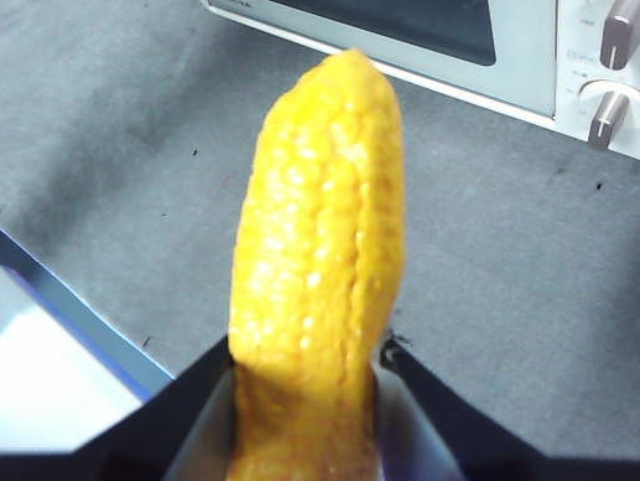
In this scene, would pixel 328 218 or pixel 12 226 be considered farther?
pixel 12 226

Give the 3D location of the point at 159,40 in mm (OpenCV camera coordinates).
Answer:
(-153, -190, 529)

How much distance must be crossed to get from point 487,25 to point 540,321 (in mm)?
174

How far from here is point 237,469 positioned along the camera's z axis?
0.371 feet

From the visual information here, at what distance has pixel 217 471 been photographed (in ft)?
0.34

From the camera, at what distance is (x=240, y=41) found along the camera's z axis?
1.617 feet

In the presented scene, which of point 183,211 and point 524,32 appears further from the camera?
point 183,211

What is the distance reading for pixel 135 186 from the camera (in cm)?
48.3

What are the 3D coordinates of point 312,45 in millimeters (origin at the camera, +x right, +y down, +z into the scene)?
(-6, -147, 422)

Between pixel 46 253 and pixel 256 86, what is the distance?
23.9 cm

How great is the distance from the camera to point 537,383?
1.085 ft

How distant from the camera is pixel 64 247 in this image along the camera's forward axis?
1.606 feet

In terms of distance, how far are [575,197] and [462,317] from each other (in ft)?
0.34

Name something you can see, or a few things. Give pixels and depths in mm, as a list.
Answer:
- oven (399, 6): 317 mm
- table (88, 107): 534 mm
- corn (317, 231): 106 mm

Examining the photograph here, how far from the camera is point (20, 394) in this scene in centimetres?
45.5

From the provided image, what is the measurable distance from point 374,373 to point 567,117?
25.6 centimetres

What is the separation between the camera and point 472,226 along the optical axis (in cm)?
37.2

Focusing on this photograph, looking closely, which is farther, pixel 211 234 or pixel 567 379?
pixel 211 234
